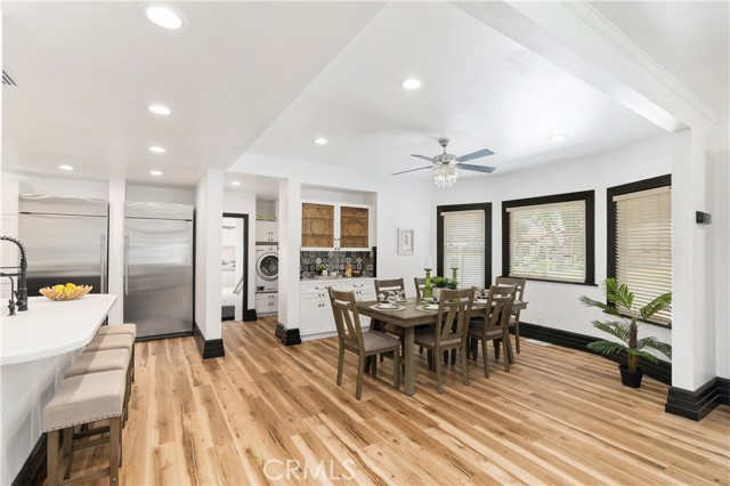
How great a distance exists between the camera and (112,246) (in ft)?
16.6

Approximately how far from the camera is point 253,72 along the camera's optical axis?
1959mm

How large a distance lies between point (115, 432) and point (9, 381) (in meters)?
0.53

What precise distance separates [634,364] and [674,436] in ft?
3.27

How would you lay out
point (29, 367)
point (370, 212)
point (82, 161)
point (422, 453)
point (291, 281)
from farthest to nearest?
point (370, 212)
point (291, 281)
point (82, 161)
point (422, 453)
point (29, 367)

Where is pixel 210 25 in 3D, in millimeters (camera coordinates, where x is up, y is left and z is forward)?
(938, 667, 1560)

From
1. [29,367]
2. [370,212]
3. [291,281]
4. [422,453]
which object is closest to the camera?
[29,367]

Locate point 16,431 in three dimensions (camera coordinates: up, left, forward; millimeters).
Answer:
(-954, 1760, 1825)

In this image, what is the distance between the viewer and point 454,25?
78.6 inches

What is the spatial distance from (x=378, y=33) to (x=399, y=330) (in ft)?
9.13

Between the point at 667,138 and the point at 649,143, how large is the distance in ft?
0.66

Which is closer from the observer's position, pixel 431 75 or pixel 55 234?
pixel 431 75

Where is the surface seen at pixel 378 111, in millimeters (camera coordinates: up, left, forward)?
(1176, -117, 3225)

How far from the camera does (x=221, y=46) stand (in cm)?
171

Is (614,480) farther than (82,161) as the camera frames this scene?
No

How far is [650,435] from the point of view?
2.57 metres

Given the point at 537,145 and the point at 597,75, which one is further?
the point at 537,145

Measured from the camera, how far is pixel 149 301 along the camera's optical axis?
5.21 meters

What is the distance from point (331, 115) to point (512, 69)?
1584 millimetres

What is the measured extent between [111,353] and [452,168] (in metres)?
3.34

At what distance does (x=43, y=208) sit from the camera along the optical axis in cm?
455

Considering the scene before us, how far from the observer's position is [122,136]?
3.10 meters

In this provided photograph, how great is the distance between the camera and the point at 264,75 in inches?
78.6
